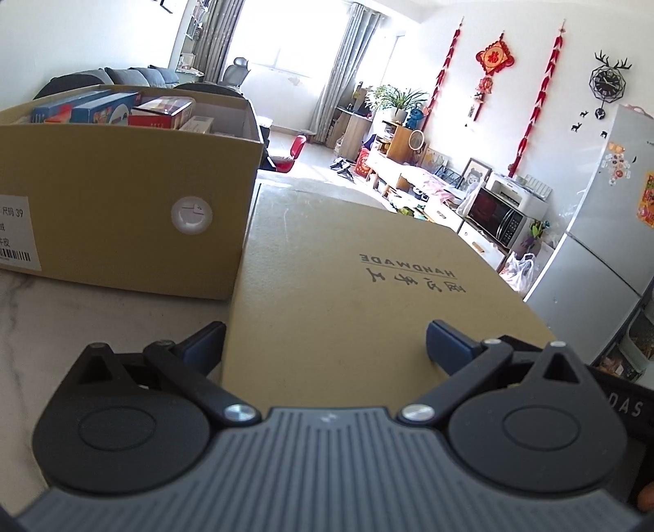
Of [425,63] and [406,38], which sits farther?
[406,38]

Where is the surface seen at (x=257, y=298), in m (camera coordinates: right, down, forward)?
(-0.035, 0.022, 0.144)

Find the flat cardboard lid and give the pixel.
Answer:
(359, 295)

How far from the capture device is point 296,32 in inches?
145.16

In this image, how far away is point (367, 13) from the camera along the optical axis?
3698mm

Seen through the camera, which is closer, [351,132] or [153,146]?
[153,146]

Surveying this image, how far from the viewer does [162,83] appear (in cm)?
216.7

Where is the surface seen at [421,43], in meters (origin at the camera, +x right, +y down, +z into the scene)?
(1.177, -2.664, 3.096)

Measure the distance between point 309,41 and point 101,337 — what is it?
4.897m

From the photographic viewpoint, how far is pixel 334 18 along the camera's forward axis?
3678 millimetres

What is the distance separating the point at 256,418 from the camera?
61mm

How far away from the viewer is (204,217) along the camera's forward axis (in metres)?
0.169

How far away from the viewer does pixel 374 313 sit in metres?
0.160

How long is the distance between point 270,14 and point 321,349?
4.930m

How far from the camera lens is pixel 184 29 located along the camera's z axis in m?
2.665

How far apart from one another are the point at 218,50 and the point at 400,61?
259.0 cm

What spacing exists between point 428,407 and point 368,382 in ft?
0.183

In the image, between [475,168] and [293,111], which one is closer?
[475,168]
